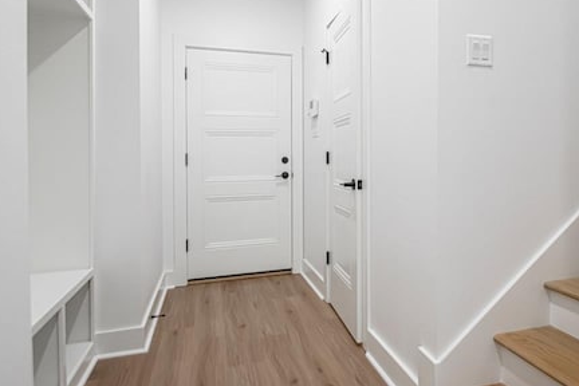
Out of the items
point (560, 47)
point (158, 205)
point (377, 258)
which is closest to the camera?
point (560, 47)

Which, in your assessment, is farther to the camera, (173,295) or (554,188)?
(173,295)

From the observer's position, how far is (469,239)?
1.34 m

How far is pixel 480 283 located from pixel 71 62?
2.21 meters

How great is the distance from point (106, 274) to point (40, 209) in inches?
18.6

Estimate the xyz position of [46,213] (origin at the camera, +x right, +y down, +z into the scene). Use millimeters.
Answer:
(-1196, 90, 2076)

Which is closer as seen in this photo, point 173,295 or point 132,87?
point 132,87

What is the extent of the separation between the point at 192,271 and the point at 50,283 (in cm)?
154

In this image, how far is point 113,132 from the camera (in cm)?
218

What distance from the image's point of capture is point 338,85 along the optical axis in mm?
2374

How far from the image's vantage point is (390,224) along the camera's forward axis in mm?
1718

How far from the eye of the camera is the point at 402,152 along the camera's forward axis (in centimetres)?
155

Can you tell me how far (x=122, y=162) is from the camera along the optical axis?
220 centimetres

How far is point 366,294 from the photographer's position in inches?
80.8

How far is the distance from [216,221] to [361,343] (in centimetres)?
175

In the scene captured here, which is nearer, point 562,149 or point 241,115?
point 562,149

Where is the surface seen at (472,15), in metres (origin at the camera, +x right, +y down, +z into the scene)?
(0.69, -0.67, 1.25)

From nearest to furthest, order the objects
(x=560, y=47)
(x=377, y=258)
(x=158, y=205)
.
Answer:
1. (x=560, y=47)
2. (x=377, y=258)
3. (x=158, y=205)

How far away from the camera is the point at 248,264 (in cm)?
349

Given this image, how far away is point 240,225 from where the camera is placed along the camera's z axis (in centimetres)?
345

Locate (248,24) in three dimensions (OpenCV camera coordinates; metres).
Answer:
(-0.35, -1.51, 3.26)

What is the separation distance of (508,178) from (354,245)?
1.01 metres

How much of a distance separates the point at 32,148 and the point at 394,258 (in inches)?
73.8
